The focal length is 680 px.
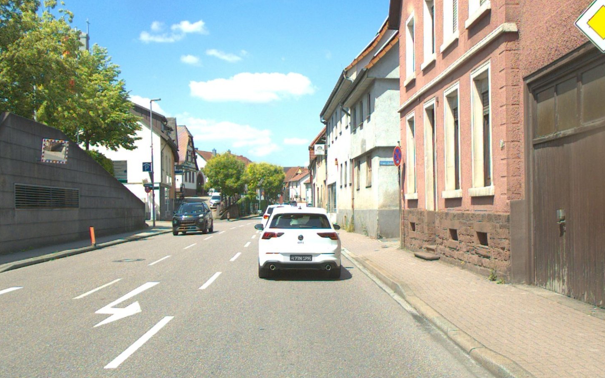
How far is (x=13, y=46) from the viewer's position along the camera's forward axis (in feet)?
92.9

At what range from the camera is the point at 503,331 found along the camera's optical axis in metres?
7.64

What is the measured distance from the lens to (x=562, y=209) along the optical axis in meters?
9.60

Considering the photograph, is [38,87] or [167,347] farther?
[38,87]

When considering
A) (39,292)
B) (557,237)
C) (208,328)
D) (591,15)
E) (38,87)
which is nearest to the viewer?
(591,15)

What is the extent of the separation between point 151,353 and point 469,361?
3222mm

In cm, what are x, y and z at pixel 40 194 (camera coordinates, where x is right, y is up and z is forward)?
(-1082, -21, 2821)

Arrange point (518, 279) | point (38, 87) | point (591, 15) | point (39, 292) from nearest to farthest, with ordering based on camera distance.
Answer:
point (591, 15) → point (518, 279) → point (39, 292) → point (38, 87)

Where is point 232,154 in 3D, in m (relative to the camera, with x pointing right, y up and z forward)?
(-8.08, 3.80, 79.29)

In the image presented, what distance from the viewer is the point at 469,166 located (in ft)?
44.5

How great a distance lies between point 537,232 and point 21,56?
22.7 metres

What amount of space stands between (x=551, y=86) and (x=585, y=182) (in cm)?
184

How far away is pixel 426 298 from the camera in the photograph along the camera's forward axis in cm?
1057

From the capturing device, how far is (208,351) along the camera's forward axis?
23.3ft

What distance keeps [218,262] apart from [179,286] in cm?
515

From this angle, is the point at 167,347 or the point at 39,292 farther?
the point at 39,292

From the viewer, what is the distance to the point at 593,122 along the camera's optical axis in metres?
8.84

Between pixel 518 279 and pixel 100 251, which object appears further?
pixel 100 251

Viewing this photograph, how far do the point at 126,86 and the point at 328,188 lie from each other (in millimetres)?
14988

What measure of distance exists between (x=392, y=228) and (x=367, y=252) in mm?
5358

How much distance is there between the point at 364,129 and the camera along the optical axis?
2824 centimetres

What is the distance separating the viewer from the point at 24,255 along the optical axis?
21.0 m

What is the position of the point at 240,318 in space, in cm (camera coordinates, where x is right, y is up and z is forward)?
(-83, -167, 913)
